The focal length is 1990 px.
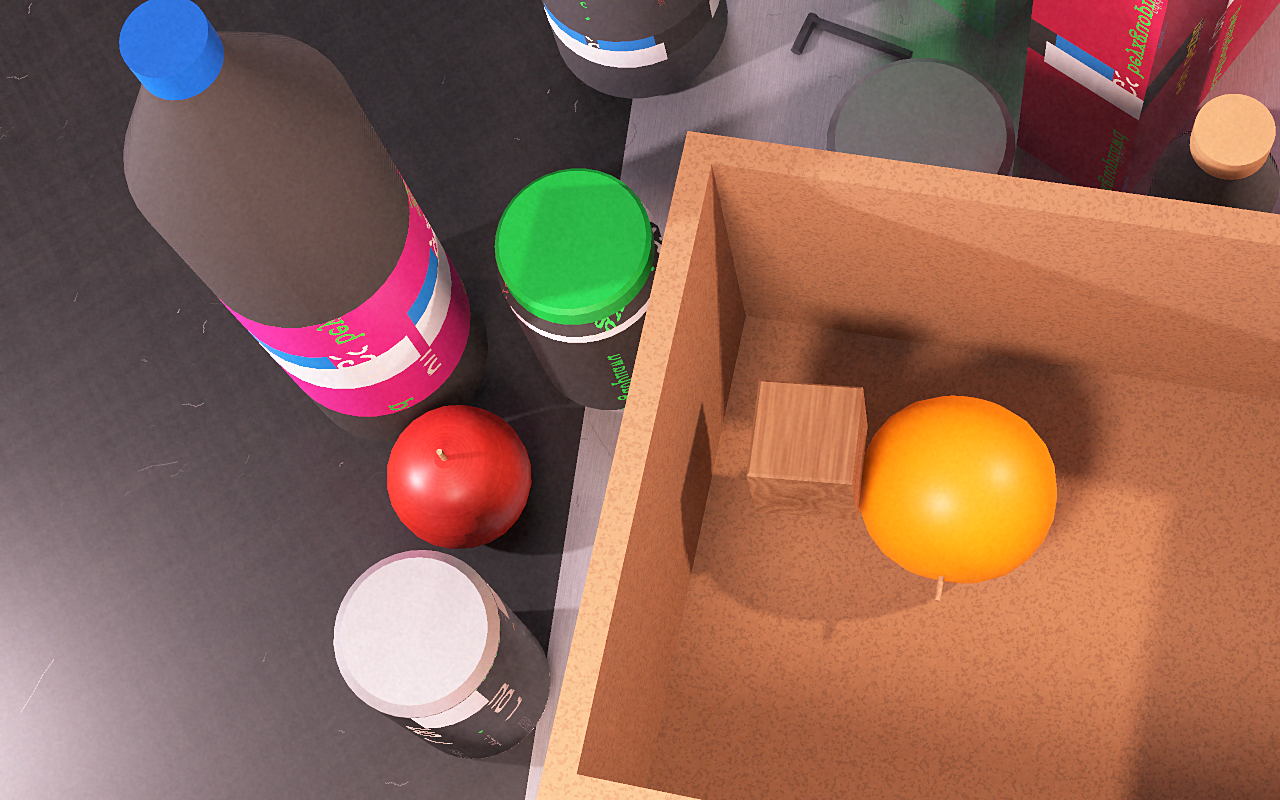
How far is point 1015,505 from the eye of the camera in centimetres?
80.1

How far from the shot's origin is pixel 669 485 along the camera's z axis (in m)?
0.788

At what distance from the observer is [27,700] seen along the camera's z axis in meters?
0.910

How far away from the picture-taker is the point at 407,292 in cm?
80.4

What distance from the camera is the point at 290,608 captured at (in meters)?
0.908

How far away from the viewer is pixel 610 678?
28.73 inches

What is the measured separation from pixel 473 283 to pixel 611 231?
155 mm

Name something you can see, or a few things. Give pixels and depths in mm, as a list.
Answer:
- hex key [846, 34]: 955 mm
- jar [580, 279]: 802 mm

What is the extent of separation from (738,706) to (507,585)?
119 millimetres

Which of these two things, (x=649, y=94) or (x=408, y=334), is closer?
(x=408, y=334)

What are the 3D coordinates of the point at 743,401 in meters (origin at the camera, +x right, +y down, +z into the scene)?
(0.047, 0.001, 0.906)

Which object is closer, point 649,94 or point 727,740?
point 727,740

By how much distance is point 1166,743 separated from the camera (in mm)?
835

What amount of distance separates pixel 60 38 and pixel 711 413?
0.409m

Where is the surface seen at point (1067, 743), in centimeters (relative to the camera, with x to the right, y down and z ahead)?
(18.0, 14.5, 84.0)

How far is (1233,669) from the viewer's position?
2.759ft

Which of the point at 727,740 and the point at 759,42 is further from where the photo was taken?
the point at 759,42

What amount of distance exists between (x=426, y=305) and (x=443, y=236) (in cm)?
13.3
